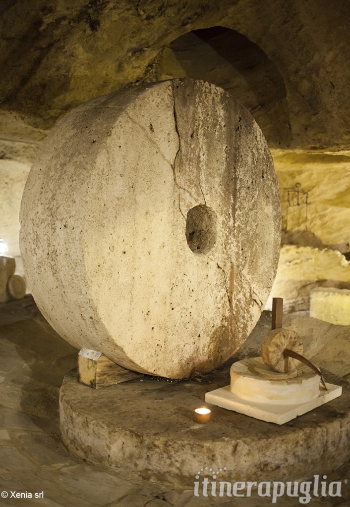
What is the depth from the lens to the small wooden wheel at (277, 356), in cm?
307.4
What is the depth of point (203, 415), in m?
2.811
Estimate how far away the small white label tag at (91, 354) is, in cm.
323.7
